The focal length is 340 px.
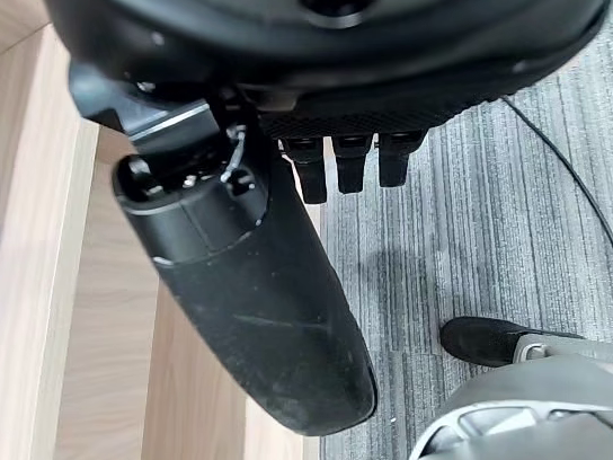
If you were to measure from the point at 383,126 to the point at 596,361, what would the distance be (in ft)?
0.690

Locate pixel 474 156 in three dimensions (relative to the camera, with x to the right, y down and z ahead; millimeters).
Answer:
(286, -126, 579)

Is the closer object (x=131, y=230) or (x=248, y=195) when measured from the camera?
(x=248, y=195)

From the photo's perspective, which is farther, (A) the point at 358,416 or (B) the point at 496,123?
(B) the point at 496,123

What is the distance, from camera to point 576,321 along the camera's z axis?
47.8 cm

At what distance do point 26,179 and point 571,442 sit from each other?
38.8 centimetres

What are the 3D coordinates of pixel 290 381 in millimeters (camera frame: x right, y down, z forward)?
(-4, 41, 93)

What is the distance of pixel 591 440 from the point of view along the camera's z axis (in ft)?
0.345

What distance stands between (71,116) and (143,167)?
11.05 inches

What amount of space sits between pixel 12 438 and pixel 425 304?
1.700 ft

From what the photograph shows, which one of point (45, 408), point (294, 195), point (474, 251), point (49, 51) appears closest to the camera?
point (294, 195)

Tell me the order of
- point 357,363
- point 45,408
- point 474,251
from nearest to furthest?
point 357,363 → point 45,408 → point 474,251

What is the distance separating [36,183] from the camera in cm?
28.4

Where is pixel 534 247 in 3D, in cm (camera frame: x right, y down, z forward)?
(34.5, 2.6, 51.5)

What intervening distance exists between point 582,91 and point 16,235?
749mm

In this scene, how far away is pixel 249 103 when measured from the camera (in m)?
0.060

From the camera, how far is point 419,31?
1.77 inches

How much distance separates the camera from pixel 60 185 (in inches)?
10.60

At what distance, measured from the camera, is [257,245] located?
69mm

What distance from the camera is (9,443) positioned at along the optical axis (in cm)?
23.5

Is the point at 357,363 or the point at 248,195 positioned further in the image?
the point at 357,363

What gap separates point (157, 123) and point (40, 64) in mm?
366

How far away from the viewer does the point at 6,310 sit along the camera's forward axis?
0.878ft
